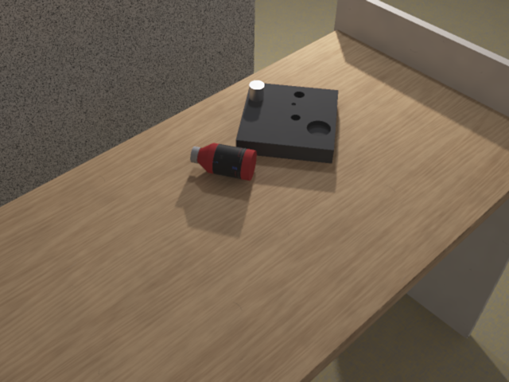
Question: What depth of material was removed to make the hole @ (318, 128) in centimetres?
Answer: roughly 1cm

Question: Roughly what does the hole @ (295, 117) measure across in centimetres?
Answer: roughly 2cm

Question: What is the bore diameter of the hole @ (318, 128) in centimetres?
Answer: roughly 5cm

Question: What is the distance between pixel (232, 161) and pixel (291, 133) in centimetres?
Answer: roughly 15cm

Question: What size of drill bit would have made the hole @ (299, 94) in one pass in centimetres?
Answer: roughly 2cm

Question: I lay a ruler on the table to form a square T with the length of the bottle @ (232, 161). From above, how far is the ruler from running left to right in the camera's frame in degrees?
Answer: roughly 76 deg

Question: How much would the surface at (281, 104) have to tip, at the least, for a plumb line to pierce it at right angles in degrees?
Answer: roughly 0 deg

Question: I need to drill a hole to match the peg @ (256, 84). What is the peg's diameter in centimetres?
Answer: roughly 3cm

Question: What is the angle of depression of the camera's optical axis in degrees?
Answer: roughly 45 deg

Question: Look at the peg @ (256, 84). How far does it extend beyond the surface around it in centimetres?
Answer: roughly 3cm

